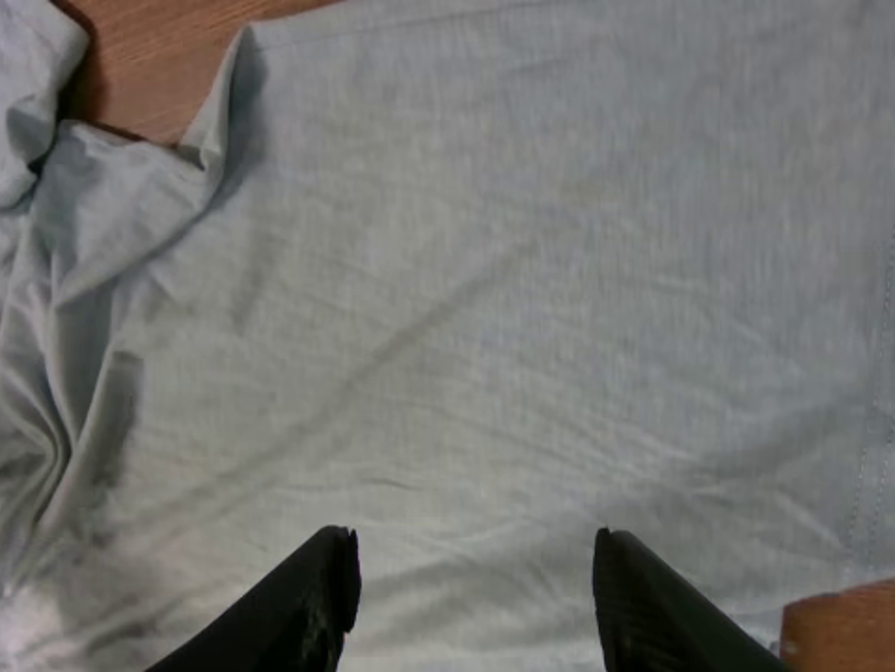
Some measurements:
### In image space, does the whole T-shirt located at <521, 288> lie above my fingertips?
yes

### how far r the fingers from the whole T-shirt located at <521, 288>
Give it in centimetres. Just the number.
14.0

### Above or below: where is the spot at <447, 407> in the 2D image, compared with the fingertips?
above

